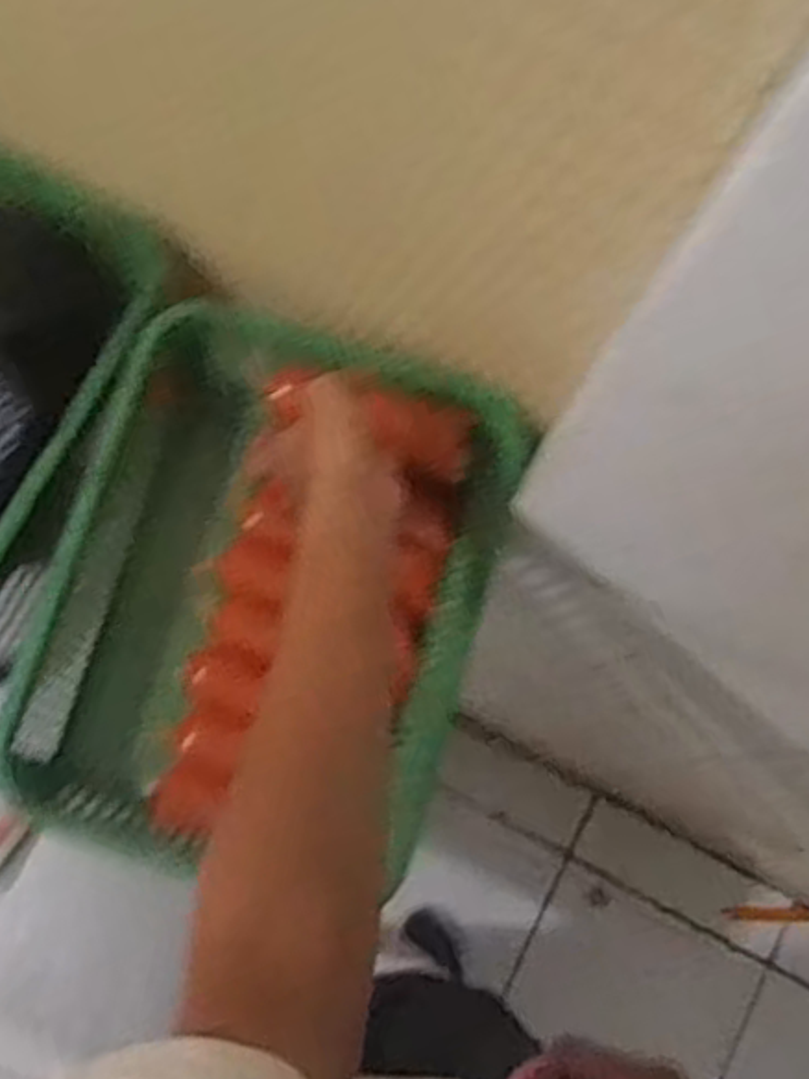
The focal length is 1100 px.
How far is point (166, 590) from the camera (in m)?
0.676
